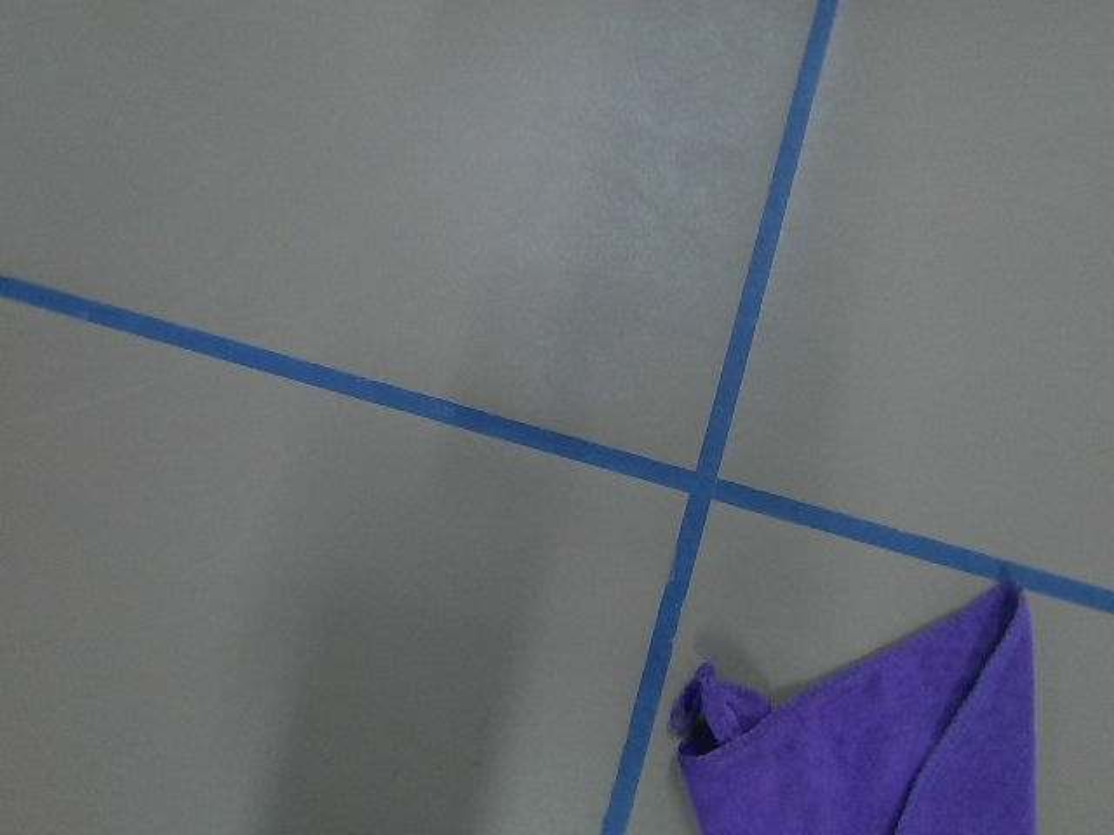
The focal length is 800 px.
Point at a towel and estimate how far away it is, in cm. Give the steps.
Pixel: (914, 743)
Endpoints: (674, 709), (1033, 709)
Size in pixels = 1033 - 674 = 359 px
Actual size ≈ 14.7 cm
Depth = focal length × actual size / size in pixels = 800 × 14.7 / 359 = 32.8 cm
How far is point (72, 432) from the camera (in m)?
0.348
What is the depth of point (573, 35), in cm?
38.9
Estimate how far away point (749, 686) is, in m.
0.338
